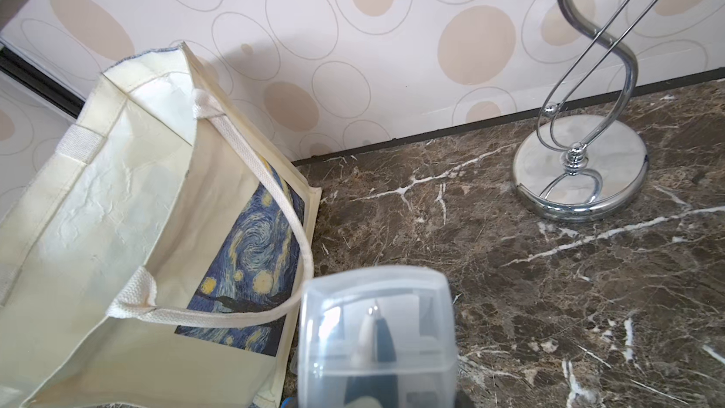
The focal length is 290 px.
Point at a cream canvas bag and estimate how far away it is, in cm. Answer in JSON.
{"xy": [135, 277], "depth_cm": 22.0}
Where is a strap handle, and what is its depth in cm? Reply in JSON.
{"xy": [132, 305], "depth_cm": 21.4}
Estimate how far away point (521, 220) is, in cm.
38.3
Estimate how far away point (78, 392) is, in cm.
22.4
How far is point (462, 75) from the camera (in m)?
0.452
